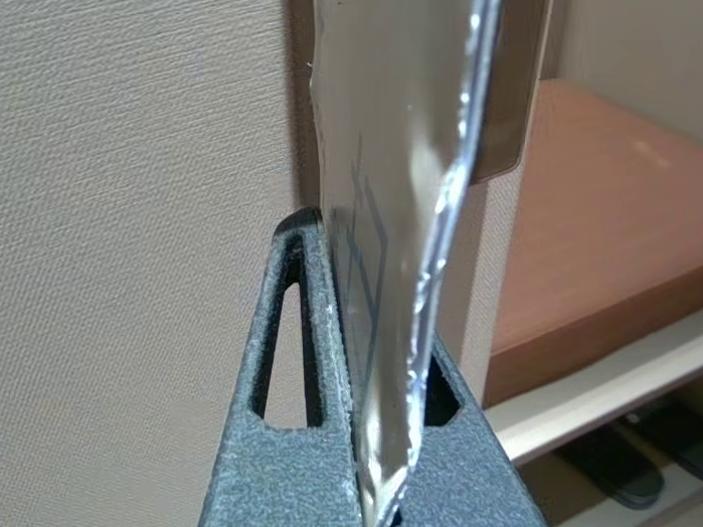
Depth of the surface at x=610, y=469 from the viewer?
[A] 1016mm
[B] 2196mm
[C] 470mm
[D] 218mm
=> A
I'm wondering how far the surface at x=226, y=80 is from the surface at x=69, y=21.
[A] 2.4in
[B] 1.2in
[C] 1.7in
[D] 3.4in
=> C
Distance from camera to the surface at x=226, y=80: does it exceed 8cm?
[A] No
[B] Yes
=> B
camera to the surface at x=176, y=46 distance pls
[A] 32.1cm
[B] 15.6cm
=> B
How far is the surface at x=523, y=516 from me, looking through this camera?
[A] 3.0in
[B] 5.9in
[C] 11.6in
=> A
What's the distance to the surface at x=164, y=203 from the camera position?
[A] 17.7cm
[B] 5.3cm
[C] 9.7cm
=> A
